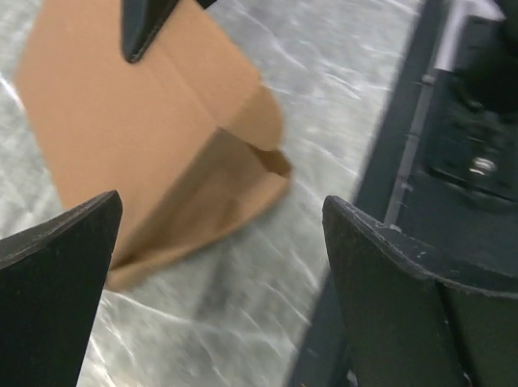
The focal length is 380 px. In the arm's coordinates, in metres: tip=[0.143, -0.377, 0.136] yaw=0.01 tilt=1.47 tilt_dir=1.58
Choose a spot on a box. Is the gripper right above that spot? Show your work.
Box: at (175, 129)
Spot straight below the gripper: (224, 287)
Offset right in the picture ~ -0.024 m
Offset up in the picture ~ 0.044 m
Picture right, in the arm's axes = (cos(yaw), sin(yaw)) = (cos(0.01), sin(0.01)) = (1.000, 0.010)
Picture up, in the arm's axes = (-sin(yaw), cos(yaw)) = (-0.010, 1.000)
Move = offset right * picture right + offset up * picture up = -0.024 * (1.000, 0.010) + 0.044 * (-0.010, 1.000) = (-0.024, 0.044) m
Goal = tip + move = (0.143, -0.377) + (-0.024, 0.044) = (0.119, -0.333) m
Distance to move = sqrt((-0.024)**2 + 0.044**2) = 0.050 m
Lined up (within 0.02 m)? 0.050 >= 0.02, so no
